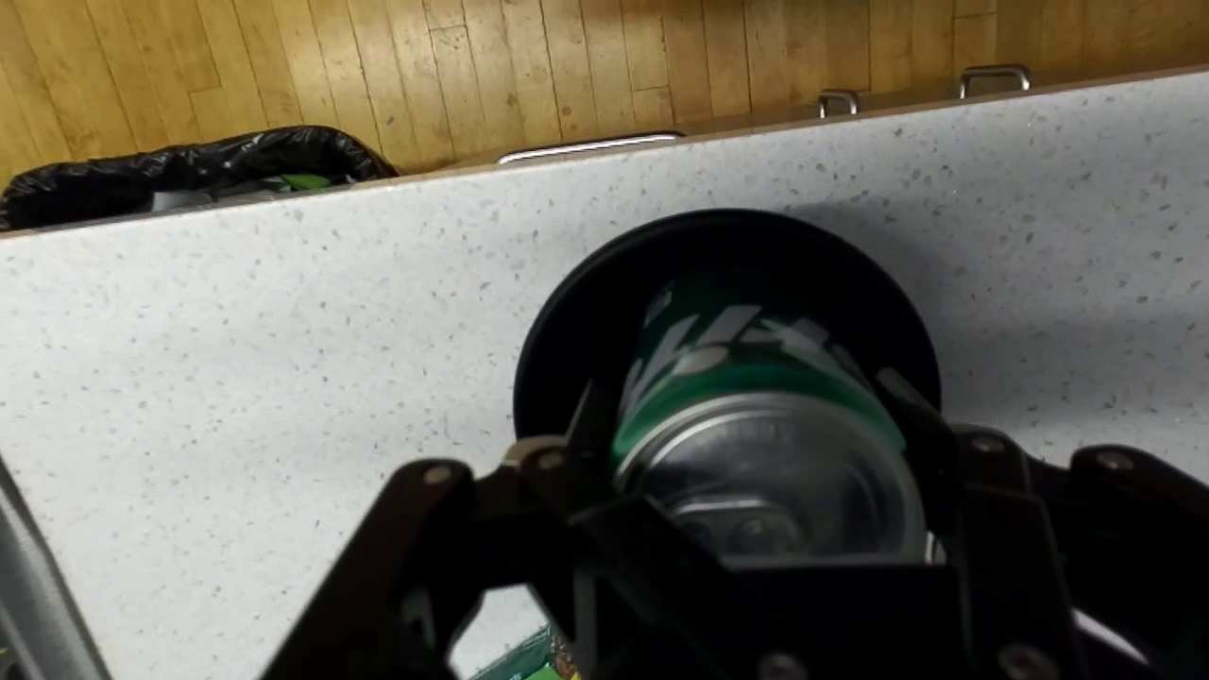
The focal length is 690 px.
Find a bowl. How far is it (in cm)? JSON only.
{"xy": [571, 325], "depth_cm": 21.5}
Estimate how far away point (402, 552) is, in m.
0.098
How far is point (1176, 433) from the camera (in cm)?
26.0
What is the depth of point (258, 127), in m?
1.128
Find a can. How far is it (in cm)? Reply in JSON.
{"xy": [774, 453], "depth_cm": 13.0}
